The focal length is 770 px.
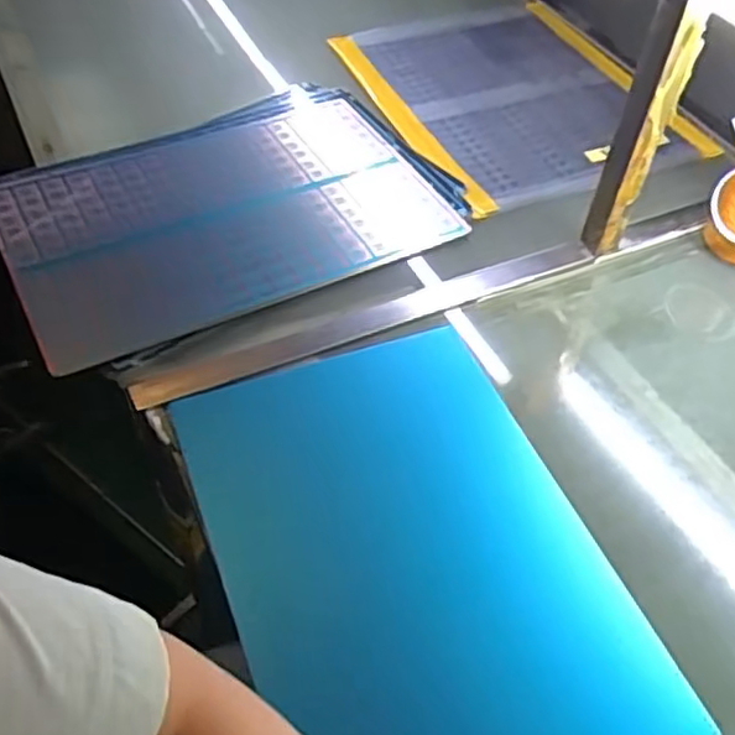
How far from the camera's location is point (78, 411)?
118.9 cm

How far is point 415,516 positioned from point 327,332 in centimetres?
18.9

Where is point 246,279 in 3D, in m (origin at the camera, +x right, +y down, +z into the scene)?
(-0.115, -0.084, 0.739)

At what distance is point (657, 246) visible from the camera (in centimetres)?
83.0

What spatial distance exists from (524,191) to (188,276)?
0.387 metres

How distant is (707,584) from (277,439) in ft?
1.156

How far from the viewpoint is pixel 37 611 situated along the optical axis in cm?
28.9

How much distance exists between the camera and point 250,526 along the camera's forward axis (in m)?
0.624

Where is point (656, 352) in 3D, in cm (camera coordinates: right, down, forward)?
(27.5, -1.5, 73.7)

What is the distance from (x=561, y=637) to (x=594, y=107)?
67.8cm

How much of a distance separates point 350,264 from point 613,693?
1.452ft

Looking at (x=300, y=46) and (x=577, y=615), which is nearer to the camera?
(x=577, y=615)

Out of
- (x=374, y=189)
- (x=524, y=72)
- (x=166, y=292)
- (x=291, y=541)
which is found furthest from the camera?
(x=524, y=72)

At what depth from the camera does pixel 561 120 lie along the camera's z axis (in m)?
0.963

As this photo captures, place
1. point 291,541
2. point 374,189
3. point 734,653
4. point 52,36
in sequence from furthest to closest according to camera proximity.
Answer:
point 52,36 → point 374,189 → point 291,541 → point 734,653

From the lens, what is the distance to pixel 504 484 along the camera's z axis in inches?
24.76

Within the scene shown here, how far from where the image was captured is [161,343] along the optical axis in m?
0.679

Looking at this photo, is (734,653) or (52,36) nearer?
(734,653)

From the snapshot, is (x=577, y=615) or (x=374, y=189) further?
(x=374, y=189)

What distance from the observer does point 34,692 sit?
0.906 feet

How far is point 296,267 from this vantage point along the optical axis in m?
0.756

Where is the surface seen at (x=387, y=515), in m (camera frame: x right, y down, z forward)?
(0.017, 0.121, 0.634)

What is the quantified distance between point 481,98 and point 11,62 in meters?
0.564
